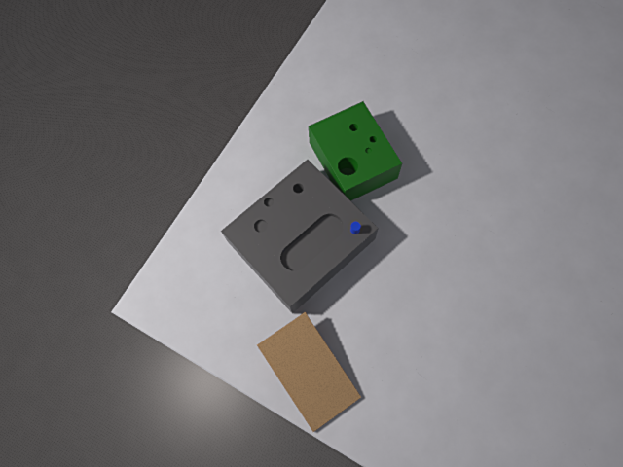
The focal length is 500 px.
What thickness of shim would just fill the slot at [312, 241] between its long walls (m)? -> ~0.040 meters
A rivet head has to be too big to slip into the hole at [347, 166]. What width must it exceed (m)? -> ~0.031 meters
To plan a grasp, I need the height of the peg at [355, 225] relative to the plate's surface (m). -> ~0.017 meters
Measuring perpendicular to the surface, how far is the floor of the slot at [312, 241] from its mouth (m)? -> ~0.010 meters
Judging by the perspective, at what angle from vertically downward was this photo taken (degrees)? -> ~19 degrees
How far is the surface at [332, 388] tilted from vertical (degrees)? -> ~76 degrees
